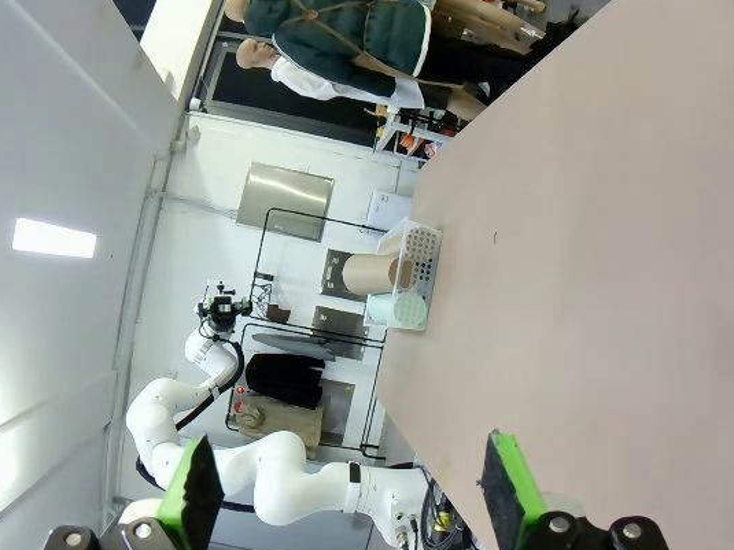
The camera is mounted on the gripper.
is the camera less than 0.7 m away from the basket at (416, 276)
a: Yes
b: No
=> b
I'm wondering how far the basket at (416, 276) is from the point at (465, 531).
a: 0.7 m
b: 1.1 m
c: 0.5 m
=> c
How far do you reckon the point at (131, 229) is from the point at (559, 147)?
a: 3.8 m
b: 15.9 m
c: 7.8 m
=> a
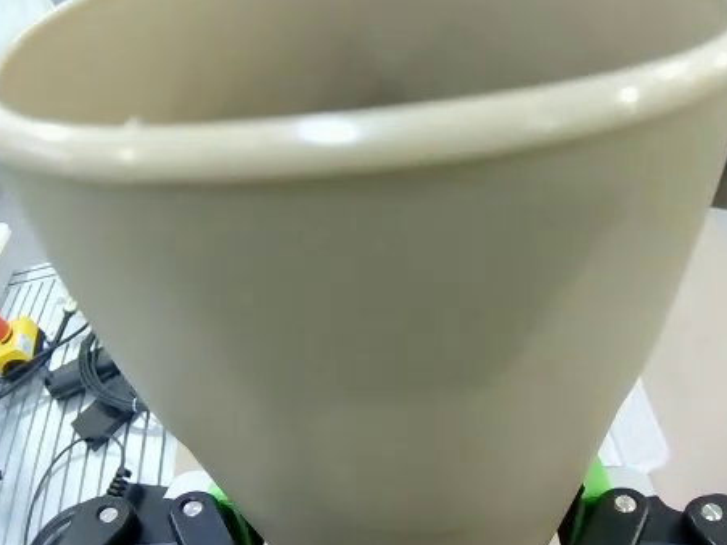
is the camera less than 0.25 m away from the point at (650, 389)
a: No
b: Yes
=> a
I'm wondering how far the point at (99, 455) is from the point at (652, 387).
a: 1.1 m
b: 0.7 m
c: 0.2 m
d: 0.4 m
=> b
How far do you reckon the point at (684, 424) is from the point at (700, 257), in metres? No need to be exact.
=> 0.2 m.
